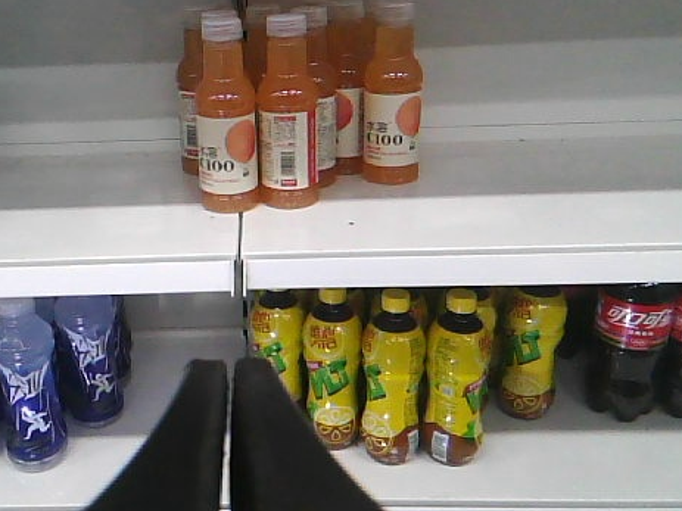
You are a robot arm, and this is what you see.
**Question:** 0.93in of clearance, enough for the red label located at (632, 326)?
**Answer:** nope

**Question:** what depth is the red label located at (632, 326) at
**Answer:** I'd say 33.7in.

